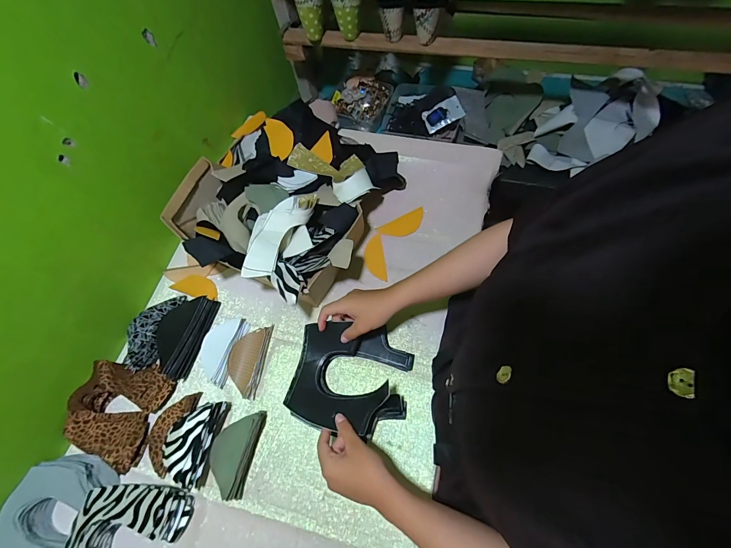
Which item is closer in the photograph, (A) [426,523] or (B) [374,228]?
(A) [426,523]

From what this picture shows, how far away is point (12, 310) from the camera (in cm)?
46.2

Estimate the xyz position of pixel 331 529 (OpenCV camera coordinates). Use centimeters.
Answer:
(-5.0, 37.2, 48.8)

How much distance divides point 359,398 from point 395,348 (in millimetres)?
116

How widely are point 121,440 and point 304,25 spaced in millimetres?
887

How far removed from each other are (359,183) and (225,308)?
1.156 feet

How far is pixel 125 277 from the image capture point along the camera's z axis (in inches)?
23.92

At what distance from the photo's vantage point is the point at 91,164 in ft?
1.649

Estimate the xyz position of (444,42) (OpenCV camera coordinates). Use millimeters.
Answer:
(167, -490, 707)

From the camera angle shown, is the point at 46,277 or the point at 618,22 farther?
the point at 618,22

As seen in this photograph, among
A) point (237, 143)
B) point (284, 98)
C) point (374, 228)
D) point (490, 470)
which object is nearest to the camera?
point (490, 470)

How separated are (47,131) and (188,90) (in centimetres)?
28.1

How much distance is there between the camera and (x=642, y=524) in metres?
0.178

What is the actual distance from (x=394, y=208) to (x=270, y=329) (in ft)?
1.147

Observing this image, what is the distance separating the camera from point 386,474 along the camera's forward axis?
40.7cm

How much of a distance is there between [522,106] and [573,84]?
121mm

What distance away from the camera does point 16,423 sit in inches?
19.22

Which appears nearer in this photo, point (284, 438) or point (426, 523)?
point (426, 523)

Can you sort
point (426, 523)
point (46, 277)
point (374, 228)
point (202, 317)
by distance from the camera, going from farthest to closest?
point (374, 228)
point (202, 317)
point (46, 277)
point (426, 523)

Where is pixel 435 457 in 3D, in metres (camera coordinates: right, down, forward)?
(0.100, 0.262, 0.478)

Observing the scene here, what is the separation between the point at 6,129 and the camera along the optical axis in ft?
1.307

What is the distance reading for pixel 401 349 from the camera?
587mm

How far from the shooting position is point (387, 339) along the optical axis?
59.4 cm
